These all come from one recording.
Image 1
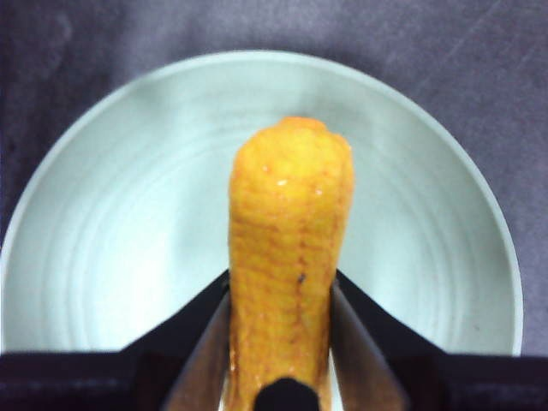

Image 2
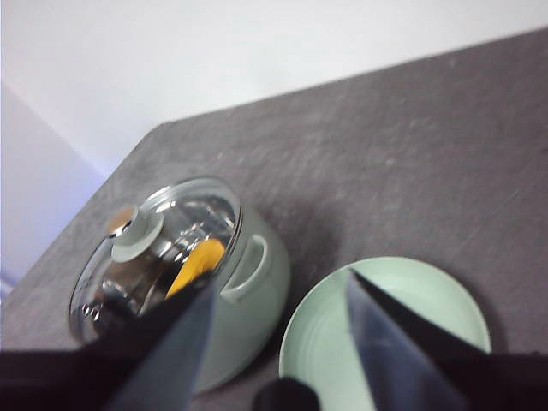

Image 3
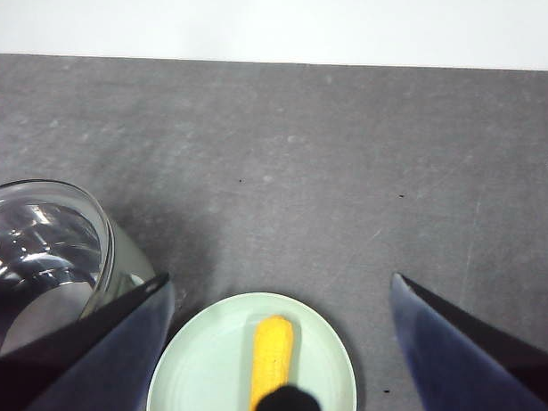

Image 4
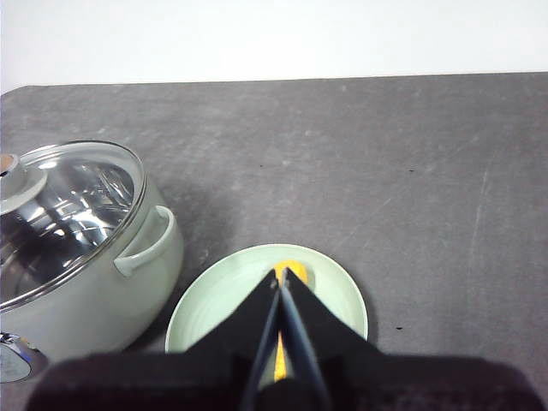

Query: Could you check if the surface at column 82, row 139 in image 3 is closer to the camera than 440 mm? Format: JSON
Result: {"estimate": false}
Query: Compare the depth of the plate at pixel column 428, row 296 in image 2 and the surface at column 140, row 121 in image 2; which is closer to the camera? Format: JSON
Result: {"estimate": "plate at pixel column 428, row 296 in image 2"}
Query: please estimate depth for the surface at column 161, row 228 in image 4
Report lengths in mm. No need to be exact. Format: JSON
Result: {"estimate_mm": 389}
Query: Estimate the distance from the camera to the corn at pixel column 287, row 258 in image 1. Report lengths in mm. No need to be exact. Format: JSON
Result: {"estimate_mm": 100}
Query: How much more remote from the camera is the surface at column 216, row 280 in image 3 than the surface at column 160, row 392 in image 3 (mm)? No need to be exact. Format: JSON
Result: {"estimate_mm": 85}
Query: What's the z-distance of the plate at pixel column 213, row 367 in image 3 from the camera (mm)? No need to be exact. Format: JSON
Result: {"estimate_mm": 416}
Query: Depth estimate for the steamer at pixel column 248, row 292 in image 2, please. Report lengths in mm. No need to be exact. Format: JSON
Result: {"estimate_mm": 376}
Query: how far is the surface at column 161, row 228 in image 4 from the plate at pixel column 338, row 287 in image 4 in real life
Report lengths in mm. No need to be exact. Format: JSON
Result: {"estimate_mm": 193}
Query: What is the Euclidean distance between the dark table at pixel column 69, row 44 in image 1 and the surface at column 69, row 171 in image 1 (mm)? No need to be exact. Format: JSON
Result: {"estimate_mm": 61}
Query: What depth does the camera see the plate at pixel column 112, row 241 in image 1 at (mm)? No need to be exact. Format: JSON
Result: {"estimate_mm": 166}
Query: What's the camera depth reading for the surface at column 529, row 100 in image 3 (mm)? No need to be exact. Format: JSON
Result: {"estimate_mm": 597}
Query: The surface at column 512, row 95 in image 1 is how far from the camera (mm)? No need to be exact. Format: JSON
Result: {"estimate_mm": 172}
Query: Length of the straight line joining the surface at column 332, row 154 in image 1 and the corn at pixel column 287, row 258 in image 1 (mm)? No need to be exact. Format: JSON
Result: {"estimate_mm": 30}
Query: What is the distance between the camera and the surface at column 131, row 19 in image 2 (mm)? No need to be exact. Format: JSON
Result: {"estimate_mm": 899}
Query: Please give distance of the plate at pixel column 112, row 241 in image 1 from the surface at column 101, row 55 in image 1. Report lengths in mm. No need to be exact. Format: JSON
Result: {"estimate_mm": 81}
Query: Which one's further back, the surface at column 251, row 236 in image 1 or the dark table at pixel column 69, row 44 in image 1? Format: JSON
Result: {"estimate": "dark table at pixel column 69, row 44 in image 1"}
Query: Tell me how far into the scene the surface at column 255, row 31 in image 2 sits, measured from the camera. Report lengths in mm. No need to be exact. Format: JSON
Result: {"estimate_mm": 805}
